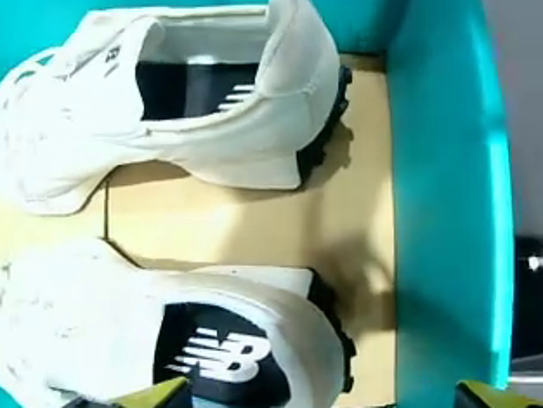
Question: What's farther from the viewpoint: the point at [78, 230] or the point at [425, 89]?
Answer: The point at [78, 230].

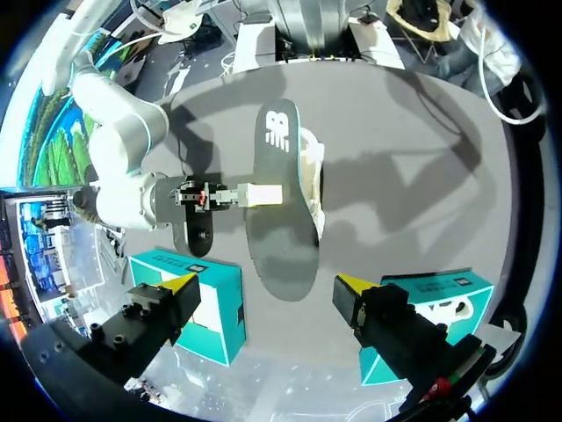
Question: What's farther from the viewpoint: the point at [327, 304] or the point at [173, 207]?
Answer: The point at [327, 304].

